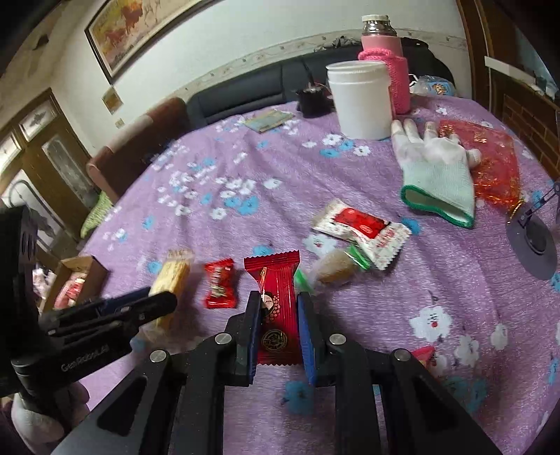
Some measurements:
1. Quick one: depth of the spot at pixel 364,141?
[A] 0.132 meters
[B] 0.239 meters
[B]
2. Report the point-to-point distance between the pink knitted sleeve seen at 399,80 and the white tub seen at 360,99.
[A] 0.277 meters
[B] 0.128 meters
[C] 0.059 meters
[B]
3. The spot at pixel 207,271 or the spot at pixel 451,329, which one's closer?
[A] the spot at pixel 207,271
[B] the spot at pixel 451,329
[B]
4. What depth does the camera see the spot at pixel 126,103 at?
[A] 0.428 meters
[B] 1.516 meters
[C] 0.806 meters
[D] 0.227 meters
[B]
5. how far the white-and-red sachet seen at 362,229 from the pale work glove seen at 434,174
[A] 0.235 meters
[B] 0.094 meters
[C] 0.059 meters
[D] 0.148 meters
[B]
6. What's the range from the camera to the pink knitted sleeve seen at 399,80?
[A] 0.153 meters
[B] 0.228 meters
[B]
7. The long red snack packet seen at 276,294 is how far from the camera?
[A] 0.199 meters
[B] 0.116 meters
[B]
